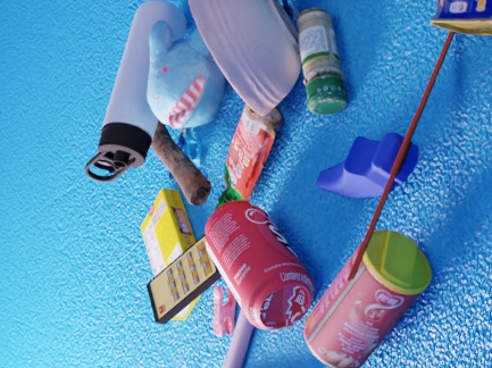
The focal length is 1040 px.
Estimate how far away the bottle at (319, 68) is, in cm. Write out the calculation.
Edge pixels: (312, 8), (329, 114)
True size parallel to the image plane ≈ 11.0 cm
Size in pixels = sqrt((329 - 312)^2 + (114 - 8)^2) = 107 px
Depth = focal length * true size / size in pixels = 1040 * 11.0 / 107 = 106.9 cm
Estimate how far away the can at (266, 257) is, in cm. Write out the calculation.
Edge pixels: (222, 204), (293, 324)
True size parallel to the image plane ≈ 14.3 cm
Size in pixels = sqrt((293 - 222)^2 + (324 - 204)^2) = 139 px
Depth = focal length * true size / size in pixels = 1040 * 14.3 / 139 = 107.0 cm
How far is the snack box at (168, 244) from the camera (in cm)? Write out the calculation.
Edge pixels: (155, 197), (189, 313)
True size parallel to the image plane ≈ 15.0 cm
Size in pixels = sqrt((189 - 155)^2 + (313 - 197)^2) = 121 px
Depth = focal length * true size / size in pixels = 1040 * 15.0 / 121 = 128.9 cm
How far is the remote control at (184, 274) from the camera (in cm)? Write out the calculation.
Edge pixels: (204, 237), (158, 323)
True size parallel to the image plane ≈ 11.3 cm
Size in pixels = sqrt((204 - 158)^2 + (323 - 237)^2) = 98 px
Depth = focal length * true size / size in pixels = 1040 * 11.3 / 98 = 119.9 cm
